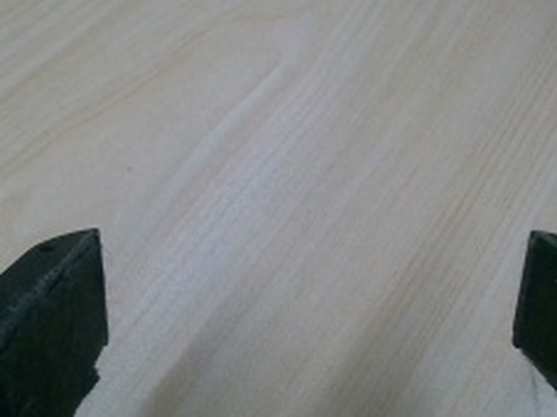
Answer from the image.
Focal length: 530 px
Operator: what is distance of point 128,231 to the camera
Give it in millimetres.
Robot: 142 mm
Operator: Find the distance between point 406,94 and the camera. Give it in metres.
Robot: 0.171 m
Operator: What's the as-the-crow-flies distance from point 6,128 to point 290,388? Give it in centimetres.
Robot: 11.2 cm
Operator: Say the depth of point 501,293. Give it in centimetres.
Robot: 13.9 cm
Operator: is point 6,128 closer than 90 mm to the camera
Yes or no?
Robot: No
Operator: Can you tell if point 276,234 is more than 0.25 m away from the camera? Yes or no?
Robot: No
